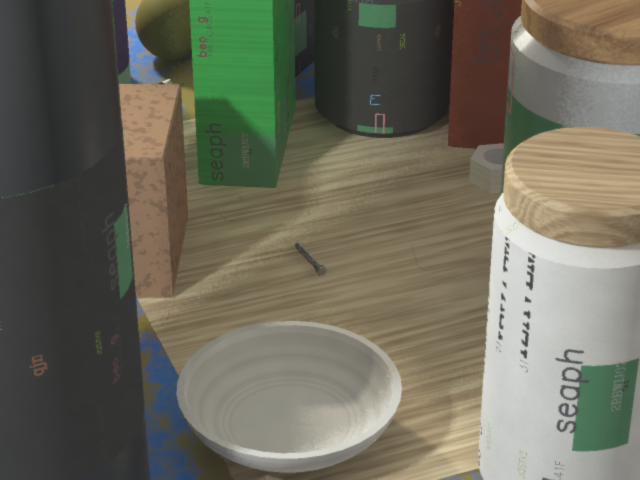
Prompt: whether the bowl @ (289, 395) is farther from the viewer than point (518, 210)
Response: yes

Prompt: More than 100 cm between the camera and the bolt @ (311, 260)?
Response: no

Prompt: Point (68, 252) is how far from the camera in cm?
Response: Point (68, 252) sits about 48.8 cm away.

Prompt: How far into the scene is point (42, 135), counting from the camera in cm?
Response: Somewhere near 46.3 cm.

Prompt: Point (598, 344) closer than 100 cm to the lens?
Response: yes

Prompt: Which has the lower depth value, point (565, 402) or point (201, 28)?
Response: Looks like point (565, 402).

